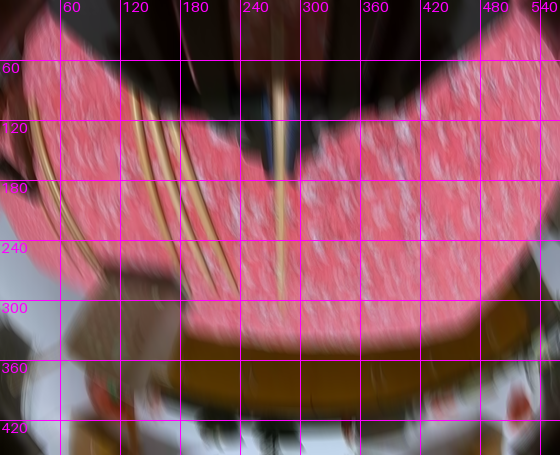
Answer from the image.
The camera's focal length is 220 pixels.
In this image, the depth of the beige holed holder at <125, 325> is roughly 16.3 centimetres.
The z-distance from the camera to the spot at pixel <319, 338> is 28.3 centimetres.
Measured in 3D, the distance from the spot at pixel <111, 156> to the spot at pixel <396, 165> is 21.3 centimetres.
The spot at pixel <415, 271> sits 18.1 centimetres from the camera.
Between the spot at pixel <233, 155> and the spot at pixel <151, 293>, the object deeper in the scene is the spot at pixel <151, 293>.
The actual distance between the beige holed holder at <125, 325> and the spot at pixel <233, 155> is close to 19.9 centimetres.
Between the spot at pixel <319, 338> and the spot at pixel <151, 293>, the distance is 23.4 centimetres.
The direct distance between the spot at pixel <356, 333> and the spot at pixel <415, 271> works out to 14.3 centimetres.
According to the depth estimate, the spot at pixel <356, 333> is 27.1 centimetres from the camera.
